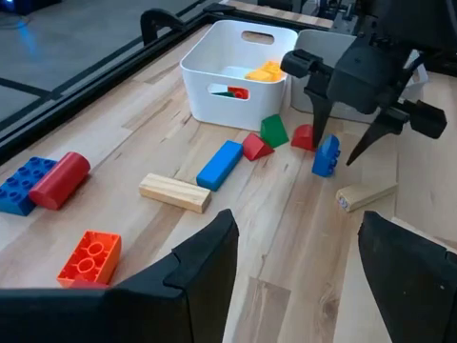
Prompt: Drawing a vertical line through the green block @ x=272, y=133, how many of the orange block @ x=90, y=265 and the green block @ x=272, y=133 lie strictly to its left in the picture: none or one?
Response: one

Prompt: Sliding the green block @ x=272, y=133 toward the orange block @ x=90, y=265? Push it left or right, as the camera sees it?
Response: left

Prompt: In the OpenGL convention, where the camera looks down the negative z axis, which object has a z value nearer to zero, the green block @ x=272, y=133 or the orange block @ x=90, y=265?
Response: the orange block

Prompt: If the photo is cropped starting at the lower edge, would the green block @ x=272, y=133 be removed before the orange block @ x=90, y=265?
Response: no

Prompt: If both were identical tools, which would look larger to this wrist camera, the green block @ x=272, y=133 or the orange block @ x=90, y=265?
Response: the orange block

